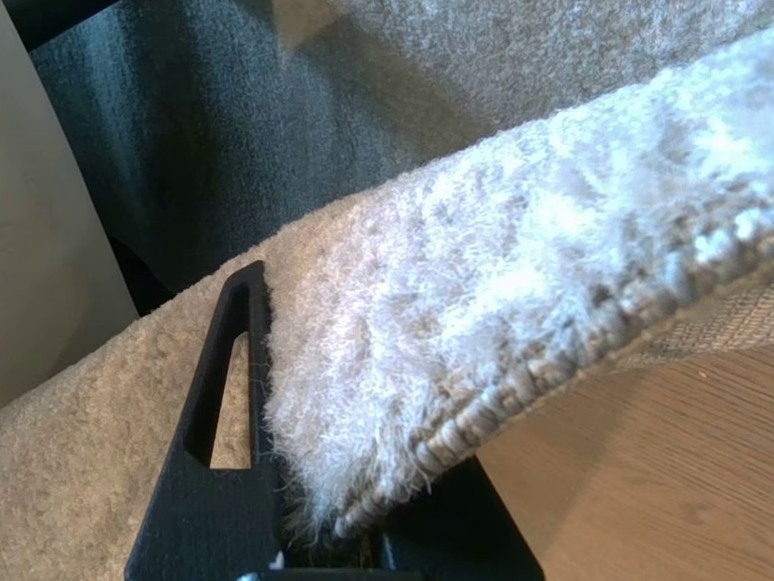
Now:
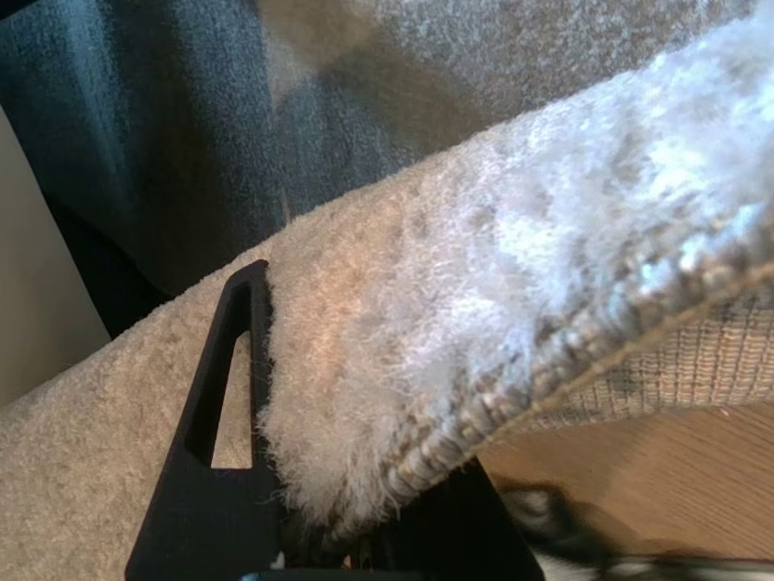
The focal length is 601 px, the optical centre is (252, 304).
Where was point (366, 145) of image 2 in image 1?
[369, 146]
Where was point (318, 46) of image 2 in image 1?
[330, 58]
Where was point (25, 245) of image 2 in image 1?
[74, 242]
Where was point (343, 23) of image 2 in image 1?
[353, 38]
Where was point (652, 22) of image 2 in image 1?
[617, 36]
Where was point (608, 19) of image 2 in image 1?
[581, 32]
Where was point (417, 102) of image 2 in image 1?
[420, 106]
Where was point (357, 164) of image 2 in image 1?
[360, 164]
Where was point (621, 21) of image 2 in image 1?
[591, 35]
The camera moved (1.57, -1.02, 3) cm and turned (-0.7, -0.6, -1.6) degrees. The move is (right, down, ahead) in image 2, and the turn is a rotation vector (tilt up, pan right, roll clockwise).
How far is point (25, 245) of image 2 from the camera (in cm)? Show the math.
Match in image 1: (74, 242)
Lens distortion: small
Corrected for the turn = (74, 242) rotated by (0.7, 0.6, 1.6) degrees = (82, 230)
Shift in x = 82 - 25 = 57 px
Pixels from centre = 82 - 252 = -170 px
Depth = (focal length * move right - pixels from centre * move ahead) / shift = (601 * 1.57 - (-170) * 3) / 57 = (943.57 - (-510)) / 57 = 1453.57 / 57 = 25.5 cm
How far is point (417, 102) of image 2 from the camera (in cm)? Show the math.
Match in image 1: (420, 106)
Lens distortion: small
Corrected for the turn = (420, 106) rotated by (0.7, 0.6, 1.6) degrees = (433, 102)
Shift in x = 433 - 417 = 16 px
Pixels from centre = 433 - 252 = 181 px
Depth = (focal length * move right - pixels from centre * move ahead) / shift = (601 * 1.57 - 181 * 3) / 16 = (943.57 - 543) / 16 = 400.57 / 16 = 25.0 cm
